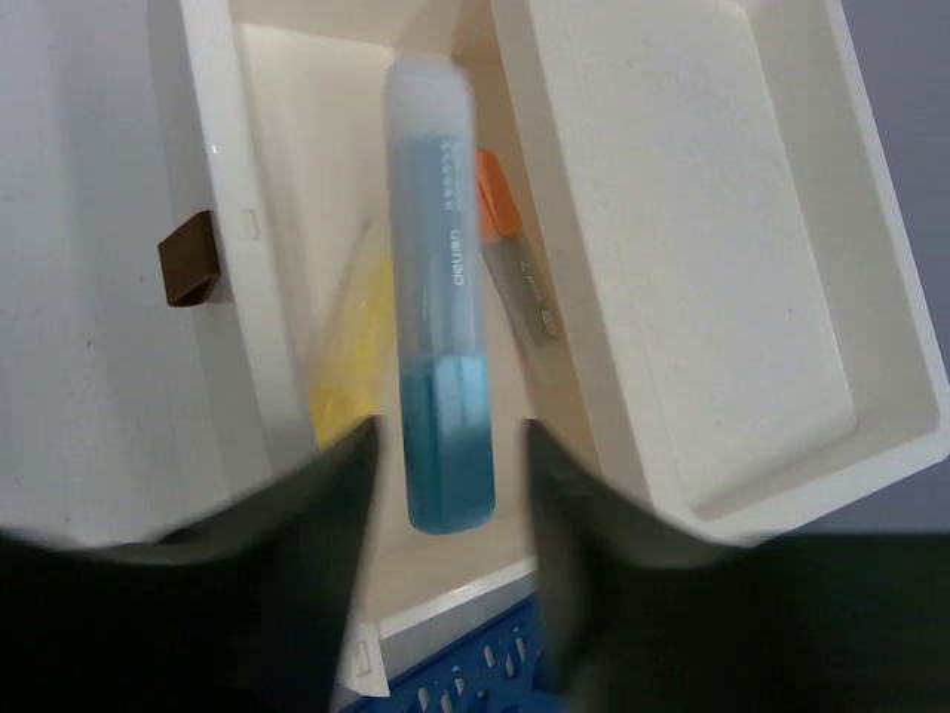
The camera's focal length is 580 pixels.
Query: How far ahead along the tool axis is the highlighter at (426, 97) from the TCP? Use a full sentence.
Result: The approach depth from the fingertips to the highlighter at (426, 97) is about 5.4 cm.
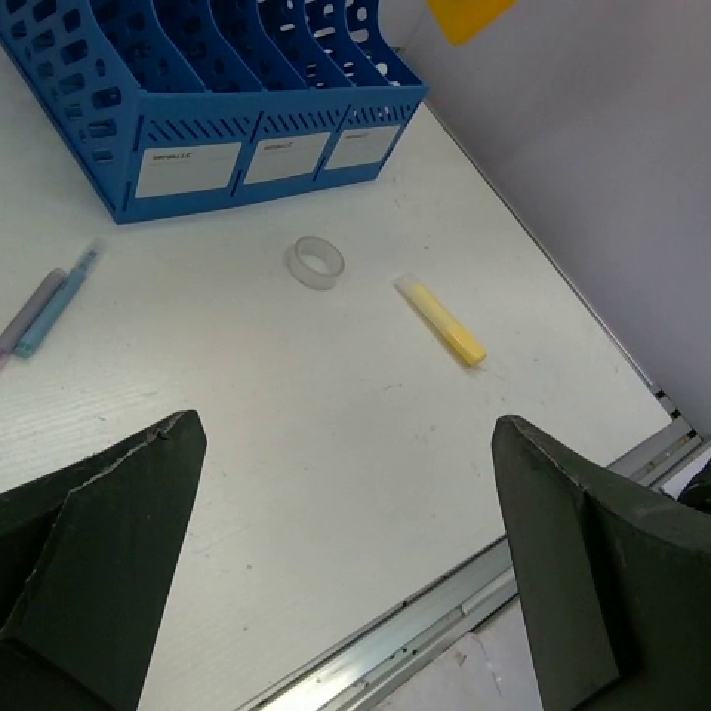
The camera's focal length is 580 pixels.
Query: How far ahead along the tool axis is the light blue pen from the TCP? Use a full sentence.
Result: The approach depth from the fingertips to the light blue pen is about 17.7 cm.
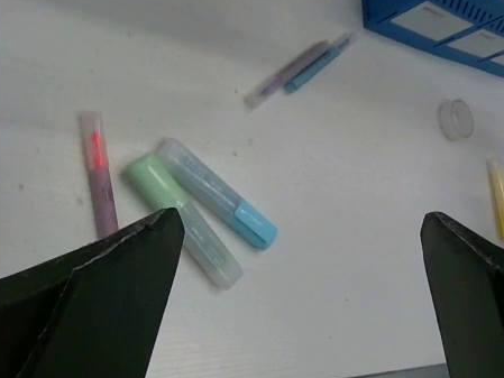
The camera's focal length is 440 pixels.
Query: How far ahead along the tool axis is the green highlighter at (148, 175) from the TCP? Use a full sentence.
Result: The approach depth from the fingertips to the green highlighter is about 11.0 cm.
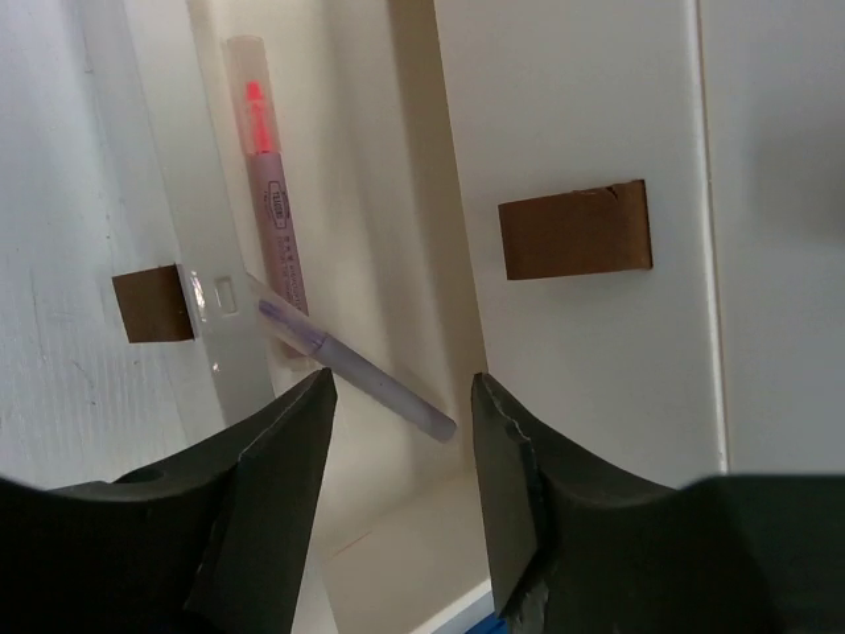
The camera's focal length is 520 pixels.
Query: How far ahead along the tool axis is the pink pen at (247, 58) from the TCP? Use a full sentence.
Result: The approach depth from the fingertips to the pink pen is about 12.1 cm.
